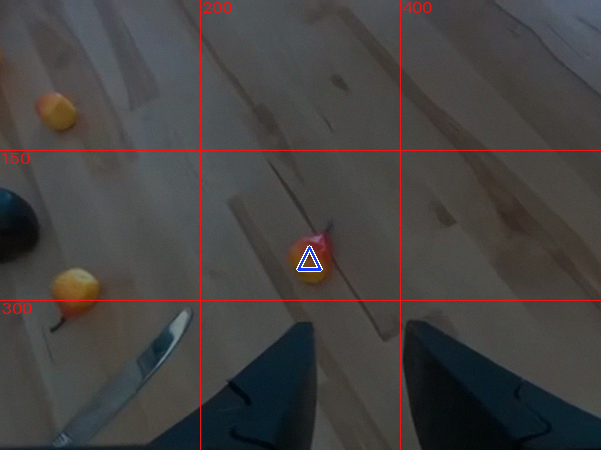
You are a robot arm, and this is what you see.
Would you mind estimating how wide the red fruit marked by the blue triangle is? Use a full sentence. The span of the red fruit marked by the blue triangle from edge to edge is 1.1 in.
